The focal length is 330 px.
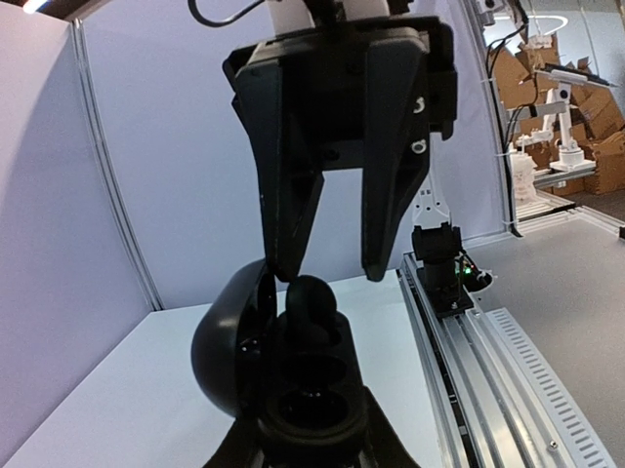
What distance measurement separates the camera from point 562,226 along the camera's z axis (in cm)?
67.8

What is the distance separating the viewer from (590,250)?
1.746ft

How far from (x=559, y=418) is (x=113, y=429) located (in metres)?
0.629

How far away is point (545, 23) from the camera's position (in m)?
2.917

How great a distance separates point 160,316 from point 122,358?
20.1cm

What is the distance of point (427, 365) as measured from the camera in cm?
42.6

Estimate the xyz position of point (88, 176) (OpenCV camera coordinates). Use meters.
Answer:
(-0.612, -0.144, 0.770)

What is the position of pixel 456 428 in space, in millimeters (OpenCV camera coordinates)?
(165, 225, 302)

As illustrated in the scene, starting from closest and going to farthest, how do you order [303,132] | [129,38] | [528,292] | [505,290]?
[303,132]
[528,292]
[505,290]
[129,38]

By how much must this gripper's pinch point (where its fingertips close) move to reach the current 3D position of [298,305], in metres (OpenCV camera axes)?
(-0.004, -0.030, 0.002)

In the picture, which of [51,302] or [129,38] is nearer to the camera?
[51,302]

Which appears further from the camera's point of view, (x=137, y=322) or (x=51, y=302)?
(x=137, y=322)

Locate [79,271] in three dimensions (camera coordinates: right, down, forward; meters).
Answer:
(-0.567, 0.105, 0.679)

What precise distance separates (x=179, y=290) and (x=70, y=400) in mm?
464

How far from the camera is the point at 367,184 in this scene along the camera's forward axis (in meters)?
0.096

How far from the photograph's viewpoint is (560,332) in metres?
0.371

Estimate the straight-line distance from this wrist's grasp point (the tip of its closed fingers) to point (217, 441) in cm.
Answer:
38.5

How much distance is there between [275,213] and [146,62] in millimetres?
895

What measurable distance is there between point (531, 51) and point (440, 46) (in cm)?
421.2

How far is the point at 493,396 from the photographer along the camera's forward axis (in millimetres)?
324

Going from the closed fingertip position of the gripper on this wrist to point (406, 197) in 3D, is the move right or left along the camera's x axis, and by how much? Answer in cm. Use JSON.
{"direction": "right", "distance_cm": 3.8}

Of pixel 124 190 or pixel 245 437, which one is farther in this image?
pixel 124 190

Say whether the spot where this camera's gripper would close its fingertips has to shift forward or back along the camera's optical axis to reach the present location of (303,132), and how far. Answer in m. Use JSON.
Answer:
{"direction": "forward", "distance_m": 0.046}

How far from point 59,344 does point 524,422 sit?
2.751ft

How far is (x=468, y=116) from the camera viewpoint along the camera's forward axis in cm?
70.5

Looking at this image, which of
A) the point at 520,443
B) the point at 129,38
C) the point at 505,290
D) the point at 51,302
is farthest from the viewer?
the point at 129,38

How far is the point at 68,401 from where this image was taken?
1.625ft
